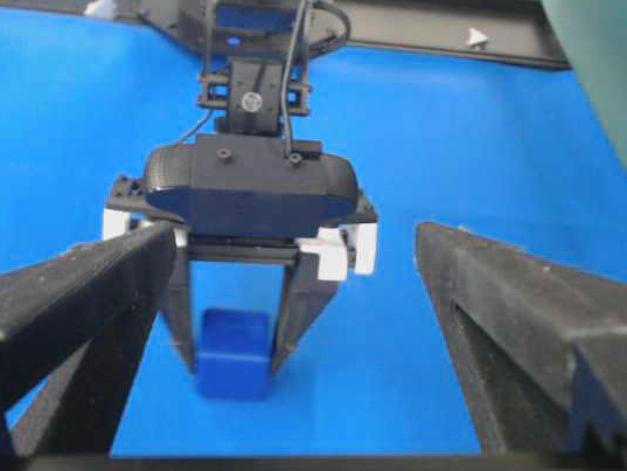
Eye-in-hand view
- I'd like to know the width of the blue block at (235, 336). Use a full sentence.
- A grasp on the blue block at (235, 336) requires a jaw opening of about 1.6 inches.
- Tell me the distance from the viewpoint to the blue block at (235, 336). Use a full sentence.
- The camera sees the blue block at (235, 336) at a depth of 16.9 inches.
